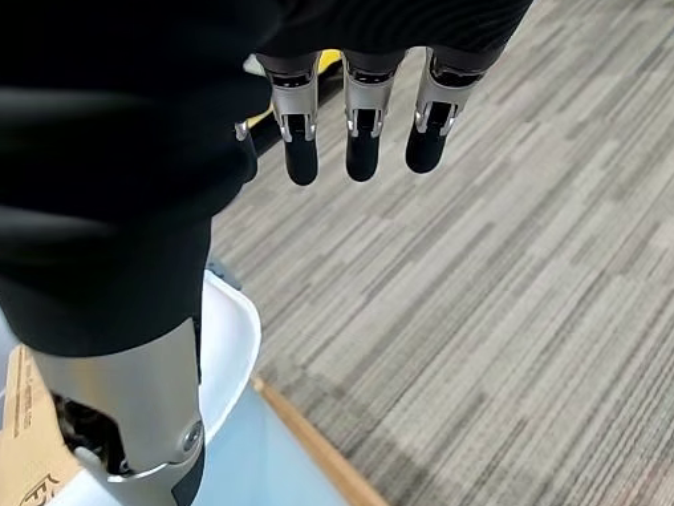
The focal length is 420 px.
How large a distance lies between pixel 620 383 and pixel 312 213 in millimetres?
889

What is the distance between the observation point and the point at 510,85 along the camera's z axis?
1.235 m

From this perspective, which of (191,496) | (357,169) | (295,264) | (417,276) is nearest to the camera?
(191,496)

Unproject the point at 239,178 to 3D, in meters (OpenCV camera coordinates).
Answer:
(-0.015, -0.012, 0.065)

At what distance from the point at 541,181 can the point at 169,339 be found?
0.942 m

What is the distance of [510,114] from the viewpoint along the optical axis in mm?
1113

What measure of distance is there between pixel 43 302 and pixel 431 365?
673 millimetres

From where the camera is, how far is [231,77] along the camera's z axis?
0.055 m

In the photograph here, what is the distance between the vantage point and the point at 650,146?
811 mm

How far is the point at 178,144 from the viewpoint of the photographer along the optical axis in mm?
54

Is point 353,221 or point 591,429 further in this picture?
point 353,221

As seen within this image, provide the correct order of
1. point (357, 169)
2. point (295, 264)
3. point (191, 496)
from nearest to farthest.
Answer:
point (191, 496), point (357, 169), point (295, 264)

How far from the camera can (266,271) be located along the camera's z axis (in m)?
1.136

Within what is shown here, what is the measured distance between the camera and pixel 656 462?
45.0 centimetres

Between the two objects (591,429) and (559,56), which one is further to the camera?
(559,56)

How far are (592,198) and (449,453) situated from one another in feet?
1.785

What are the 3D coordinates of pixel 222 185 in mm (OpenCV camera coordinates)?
(-17, -10, 62)

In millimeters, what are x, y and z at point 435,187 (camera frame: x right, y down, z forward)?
(245, -162, 1036)

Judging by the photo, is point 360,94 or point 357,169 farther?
point 357,169

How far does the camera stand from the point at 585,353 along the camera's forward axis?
57.3 centimetres

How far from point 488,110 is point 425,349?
0.793 meters

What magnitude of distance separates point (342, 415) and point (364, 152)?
0.593 metres

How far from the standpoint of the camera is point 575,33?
1272mm
